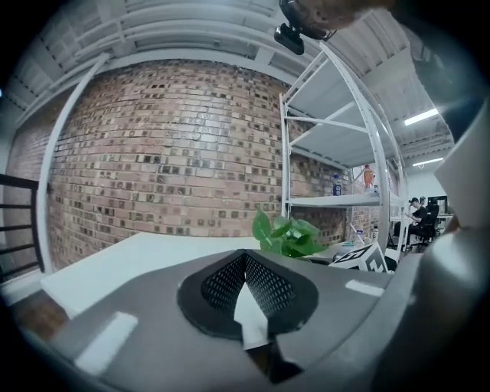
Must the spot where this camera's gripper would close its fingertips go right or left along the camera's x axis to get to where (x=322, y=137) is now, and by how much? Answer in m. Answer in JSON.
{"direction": "right", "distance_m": 0.498}

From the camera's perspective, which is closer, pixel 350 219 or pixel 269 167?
pixel 269 167

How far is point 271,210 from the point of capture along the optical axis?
30.89 inches

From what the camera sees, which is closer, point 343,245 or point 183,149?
point 183,149

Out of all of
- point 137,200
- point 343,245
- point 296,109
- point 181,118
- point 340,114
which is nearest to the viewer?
point 340,114

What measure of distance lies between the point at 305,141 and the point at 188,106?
0.876 m

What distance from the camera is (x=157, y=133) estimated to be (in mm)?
598

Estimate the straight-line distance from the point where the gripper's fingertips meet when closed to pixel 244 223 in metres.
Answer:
0.630

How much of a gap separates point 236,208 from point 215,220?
0.152 m

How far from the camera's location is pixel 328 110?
0.774 m

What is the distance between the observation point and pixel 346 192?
1.073 metres

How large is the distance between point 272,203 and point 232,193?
0.281 metres

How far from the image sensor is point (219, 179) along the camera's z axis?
2.292 feet

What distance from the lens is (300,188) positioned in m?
0.871

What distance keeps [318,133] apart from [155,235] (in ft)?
3.765

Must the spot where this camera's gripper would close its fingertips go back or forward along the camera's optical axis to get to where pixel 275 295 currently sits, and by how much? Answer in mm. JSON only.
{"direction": "back", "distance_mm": 46}

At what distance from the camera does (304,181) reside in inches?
34.93

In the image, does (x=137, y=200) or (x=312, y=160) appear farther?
(x=312, y=160)

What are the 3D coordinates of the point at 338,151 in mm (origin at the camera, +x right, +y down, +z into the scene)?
(761, -355, 754)

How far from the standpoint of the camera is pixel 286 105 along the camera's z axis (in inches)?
32.37

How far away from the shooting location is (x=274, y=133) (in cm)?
83.7

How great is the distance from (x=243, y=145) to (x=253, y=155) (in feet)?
0.308

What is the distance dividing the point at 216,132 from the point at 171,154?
0.331 metres

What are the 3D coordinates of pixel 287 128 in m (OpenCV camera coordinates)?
(0.334, -0.526, 0.807)

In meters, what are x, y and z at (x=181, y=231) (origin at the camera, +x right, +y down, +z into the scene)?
(-0.378, 0.218, 0.616)

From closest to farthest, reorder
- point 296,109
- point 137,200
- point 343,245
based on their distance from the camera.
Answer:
point 137,200, point 343,245, point 296,109

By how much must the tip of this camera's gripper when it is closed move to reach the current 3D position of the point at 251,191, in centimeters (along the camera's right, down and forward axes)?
(2.9, -7.3, 64.1)
